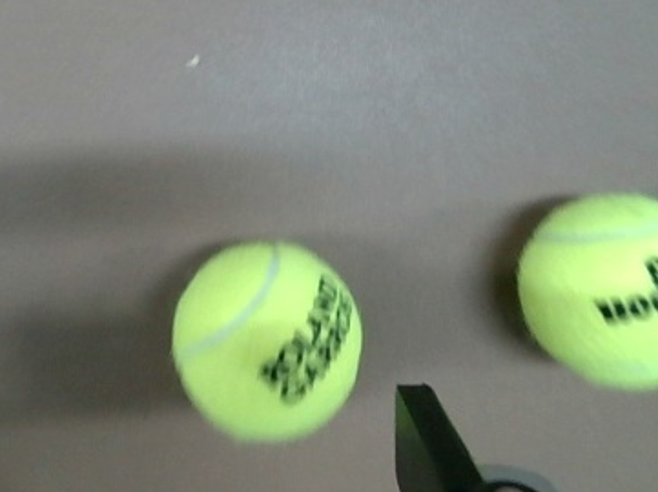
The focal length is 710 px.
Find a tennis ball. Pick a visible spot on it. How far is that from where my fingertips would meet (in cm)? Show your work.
Where the fingertips would meet: at (189, 403), depth ≈ 16.4 cm
Tennis ball: at (265, 343), depth ≈ 22.7 cm
Forward = object depth − fingertip depth = 22.7 − 16.4 = 6.3 cm
Right of the fingertips ≈ 2.0 cm
Down from the fingertips ≈ 0.4 cm
Distance = √(forward² + right² + down²) = √(6.3² + 2.0² + 0.4²) = 6.6 cm
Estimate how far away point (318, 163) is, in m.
0.285
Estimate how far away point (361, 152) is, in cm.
28.5
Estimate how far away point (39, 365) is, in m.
0.287
